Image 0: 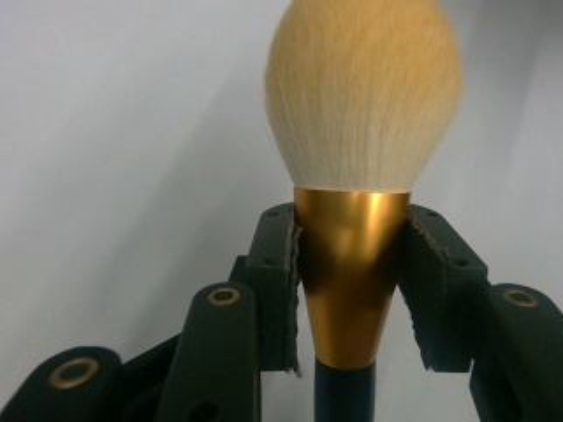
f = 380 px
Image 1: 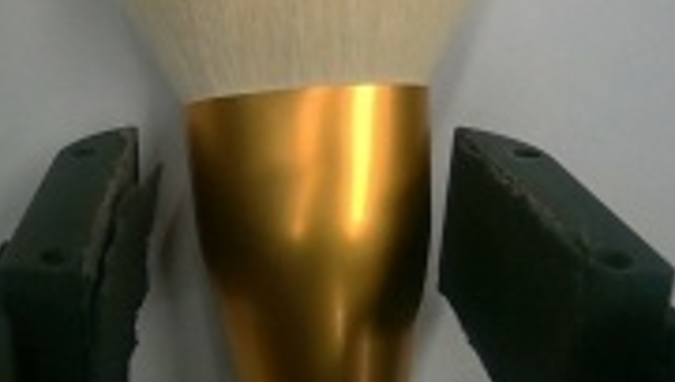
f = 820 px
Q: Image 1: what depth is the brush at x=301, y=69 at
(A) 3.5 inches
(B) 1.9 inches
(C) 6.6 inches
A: (A)
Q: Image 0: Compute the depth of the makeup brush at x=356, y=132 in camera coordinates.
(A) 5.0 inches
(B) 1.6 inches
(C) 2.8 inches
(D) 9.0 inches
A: (C)
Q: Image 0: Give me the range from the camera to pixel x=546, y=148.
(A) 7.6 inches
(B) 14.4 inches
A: (A)
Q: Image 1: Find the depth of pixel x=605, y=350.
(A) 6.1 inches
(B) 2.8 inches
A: (B)
